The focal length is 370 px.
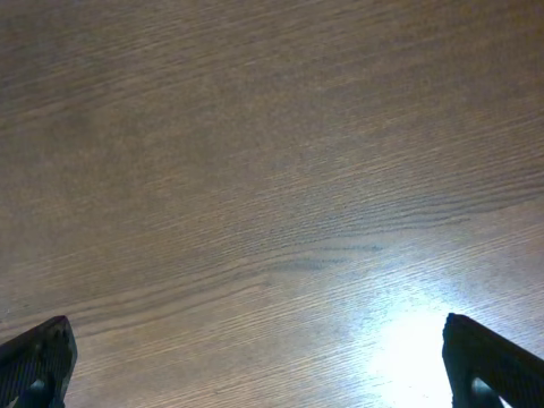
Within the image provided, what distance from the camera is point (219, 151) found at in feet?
0.92

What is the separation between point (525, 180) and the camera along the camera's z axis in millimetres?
313

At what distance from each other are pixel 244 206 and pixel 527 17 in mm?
272

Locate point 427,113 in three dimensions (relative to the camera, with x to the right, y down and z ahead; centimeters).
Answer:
(12.4, -7.2, 29.9)

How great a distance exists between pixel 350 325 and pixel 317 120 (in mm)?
168

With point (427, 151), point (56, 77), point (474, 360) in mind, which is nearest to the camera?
point (474, 360)

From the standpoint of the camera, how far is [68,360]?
0.297 feet

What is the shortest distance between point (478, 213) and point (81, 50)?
338 millimetres

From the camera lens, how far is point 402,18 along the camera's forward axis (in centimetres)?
29.1

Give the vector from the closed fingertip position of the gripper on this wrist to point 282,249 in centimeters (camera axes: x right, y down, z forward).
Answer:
(1.4, 0.2, 19.8)

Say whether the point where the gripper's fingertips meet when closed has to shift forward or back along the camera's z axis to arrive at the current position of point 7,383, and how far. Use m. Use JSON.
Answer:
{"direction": "back", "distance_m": 0.027}

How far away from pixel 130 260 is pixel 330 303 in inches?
6.39

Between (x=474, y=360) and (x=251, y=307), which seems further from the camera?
(x=251, y=307)

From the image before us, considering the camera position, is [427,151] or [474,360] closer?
[474,360]

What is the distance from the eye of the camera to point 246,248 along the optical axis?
0.29 metres

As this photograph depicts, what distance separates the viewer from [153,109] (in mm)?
273

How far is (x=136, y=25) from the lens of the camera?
267 mm

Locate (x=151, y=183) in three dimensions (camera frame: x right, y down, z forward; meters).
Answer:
(-0.093, -0.016, 0.277)

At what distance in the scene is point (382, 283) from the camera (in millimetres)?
305

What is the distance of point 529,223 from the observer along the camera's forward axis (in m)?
0.32

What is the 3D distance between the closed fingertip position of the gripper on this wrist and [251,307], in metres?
0.20

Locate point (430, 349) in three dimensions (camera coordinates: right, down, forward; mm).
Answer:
(132, 122, 314)

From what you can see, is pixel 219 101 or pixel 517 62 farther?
pixel 517 62

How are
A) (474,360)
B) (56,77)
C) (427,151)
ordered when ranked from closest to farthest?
(474,360) < (56,77) < (427,151)

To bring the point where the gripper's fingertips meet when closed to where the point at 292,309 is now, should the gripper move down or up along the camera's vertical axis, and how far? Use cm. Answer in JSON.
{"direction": "down", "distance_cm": 5.1}

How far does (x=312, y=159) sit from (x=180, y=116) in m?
0.11

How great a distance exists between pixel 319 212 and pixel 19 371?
241 millimetres
